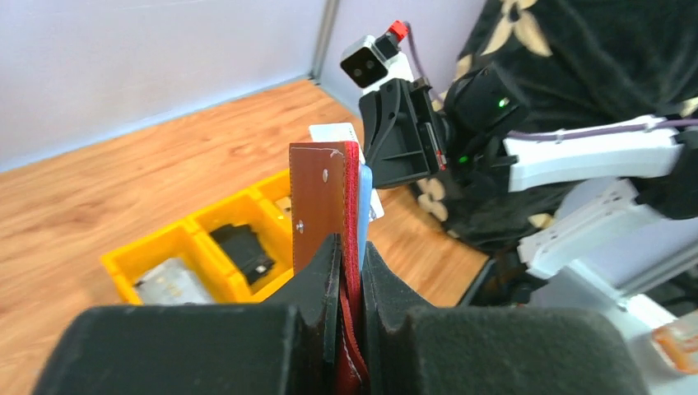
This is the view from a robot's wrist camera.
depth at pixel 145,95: 718 millimeters
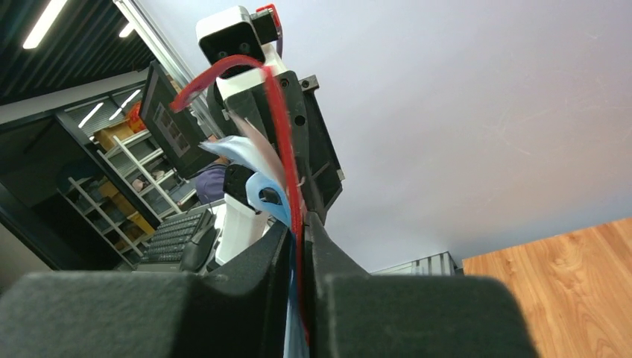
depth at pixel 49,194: 3737 millimeters
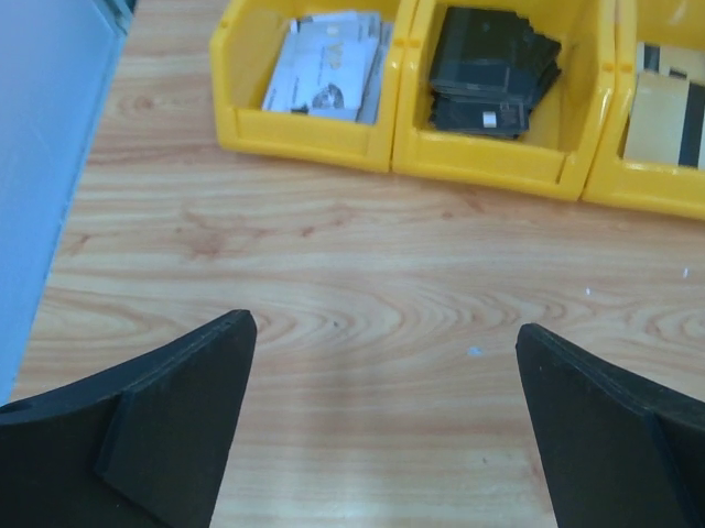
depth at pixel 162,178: 357 millimeters
